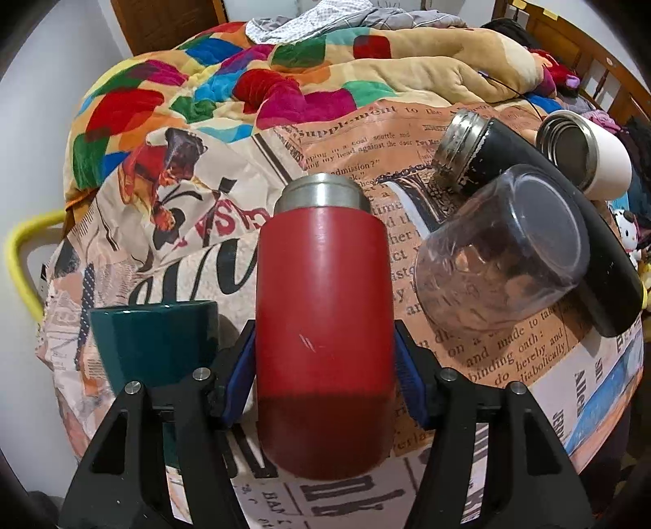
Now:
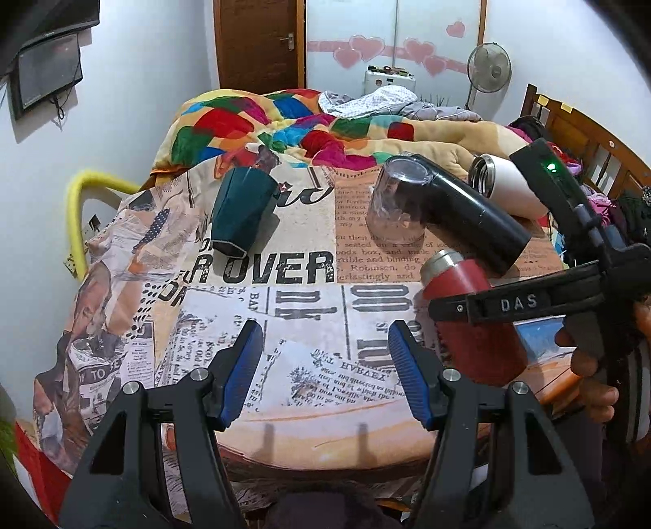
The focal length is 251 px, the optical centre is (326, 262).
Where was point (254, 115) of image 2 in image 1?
[162, 79]
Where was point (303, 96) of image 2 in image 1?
[224, 32]
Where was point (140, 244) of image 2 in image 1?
[79, 348]
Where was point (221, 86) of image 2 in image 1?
[135, 55]
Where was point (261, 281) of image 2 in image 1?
[267, 475]
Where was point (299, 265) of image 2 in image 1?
hidden
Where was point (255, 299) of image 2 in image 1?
[274, 499]
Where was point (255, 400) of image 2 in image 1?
out of view
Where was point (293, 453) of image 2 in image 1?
out of view
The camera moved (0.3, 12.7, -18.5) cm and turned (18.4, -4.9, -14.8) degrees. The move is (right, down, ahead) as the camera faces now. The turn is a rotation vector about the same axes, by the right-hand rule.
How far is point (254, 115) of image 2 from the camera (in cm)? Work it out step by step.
Match in image 1: (162, 79)
Lens distortion: too large to triangulate
Estimated depth: about 67.6 cm
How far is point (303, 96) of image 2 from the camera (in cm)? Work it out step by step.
Match in image 1: (224, 32)
Lens distortion: too large to triangulate
Estimated depth: about 86.8 cm
